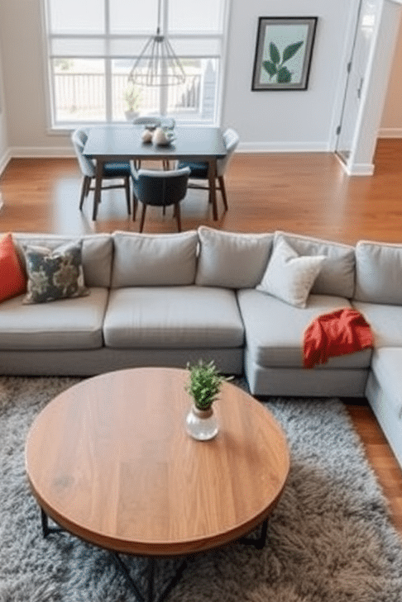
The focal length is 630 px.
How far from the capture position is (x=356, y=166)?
786 centimetres

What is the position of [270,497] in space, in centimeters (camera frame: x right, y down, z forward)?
(28, 82, 271)

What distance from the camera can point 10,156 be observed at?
26.4 feet

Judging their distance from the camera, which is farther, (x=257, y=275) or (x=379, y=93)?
(x=379, y=93)

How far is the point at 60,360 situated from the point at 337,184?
15.8 ft

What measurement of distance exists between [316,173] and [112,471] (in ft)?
19.5

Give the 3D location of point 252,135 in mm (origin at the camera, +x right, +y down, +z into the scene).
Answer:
(673, -2243, 8410)

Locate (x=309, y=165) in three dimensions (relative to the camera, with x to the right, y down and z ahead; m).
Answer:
(1.37, -1.76, 8.16)

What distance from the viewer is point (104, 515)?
2560mm

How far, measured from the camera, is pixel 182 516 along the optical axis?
2.59 meters

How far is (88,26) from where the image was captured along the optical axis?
7.61 m

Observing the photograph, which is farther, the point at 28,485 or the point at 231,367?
the point at 231,367

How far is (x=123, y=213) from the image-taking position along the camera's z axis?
6.66m

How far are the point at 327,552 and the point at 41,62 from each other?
22.1ft

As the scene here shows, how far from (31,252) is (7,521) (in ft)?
5.57

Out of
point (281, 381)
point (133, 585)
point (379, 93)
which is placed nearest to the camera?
point (133, 585)

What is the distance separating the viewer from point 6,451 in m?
3.42

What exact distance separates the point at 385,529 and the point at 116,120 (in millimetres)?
6569

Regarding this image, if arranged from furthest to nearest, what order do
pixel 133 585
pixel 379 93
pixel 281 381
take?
pixel 379 93 > pixel 281 381 > pixel 133 585

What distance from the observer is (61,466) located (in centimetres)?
278

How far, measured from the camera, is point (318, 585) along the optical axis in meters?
2.88

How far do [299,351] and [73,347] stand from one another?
1.36 meters

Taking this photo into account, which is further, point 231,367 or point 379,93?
point 379,93
